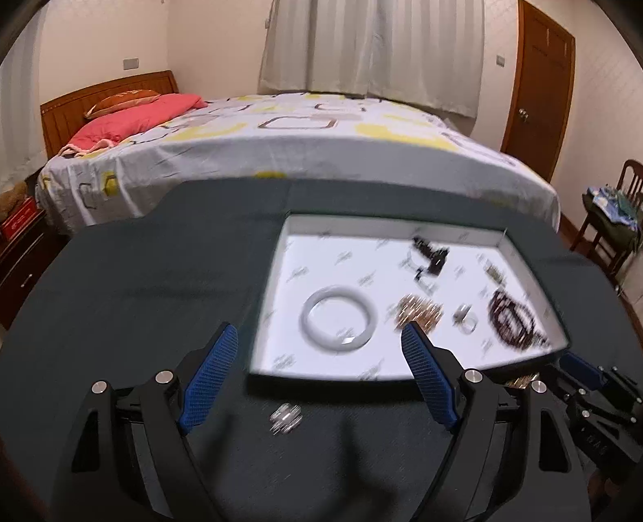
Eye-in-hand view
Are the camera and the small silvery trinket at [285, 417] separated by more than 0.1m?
yes
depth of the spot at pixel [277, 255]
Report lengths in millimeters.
I'd estimate 266mm.
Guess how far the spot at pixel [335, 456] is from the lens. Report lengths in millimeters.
Maybe 138mm.
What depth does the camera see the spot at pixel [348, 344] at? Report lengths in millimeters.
I'd say 208mm.
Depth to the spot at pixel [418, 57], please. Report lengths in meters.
The depth is 1.240m.
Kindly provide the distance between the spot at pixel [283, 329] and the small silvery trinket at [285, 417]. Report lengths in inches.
Close to 3.2in.
